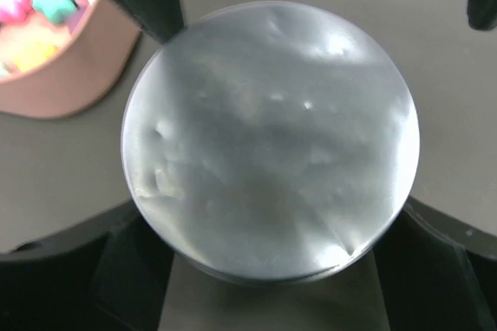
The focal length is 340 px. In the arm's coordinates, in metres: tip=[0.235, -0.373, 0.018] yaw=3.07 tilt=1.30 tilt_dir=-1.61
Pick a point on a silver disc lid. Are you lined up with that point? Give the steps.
Silver disc lid: at (271, 132)
Going straight down, the gripper lands at: (273, 184)
Gap right in the picture ≈ 0.007 m
Gap up in the picture ≈ -0.005 m (as if seen from straight overhead; perspective puts the point's pixel above the landing spot)
Picture right, in the arm's axes = (cos(yaw), sin(yaw)) = (cos(3.07), sin(3.07)) = (-0.997, 0.072)
Picture up, in the arm's axes = (-sin(yaw), cos(yaw)) = (-0.072, -0.997)
Move = gap right * picture right + gap up * picture up = 0.007 * (-0.997, 0.072) + (-0.005) * (-0.072, -0.997) = (-0.007, 0.005) m
Target = tip + move = (0.235, -0.373) + (-0.007, 0.005) = (0.228, -0.368) m
Distance to move = sqrt((-0.007)^2 + 0.005^2) = 0.009 m
Lined up (within 0.02 m)? 0.009 < 0.02, so yes
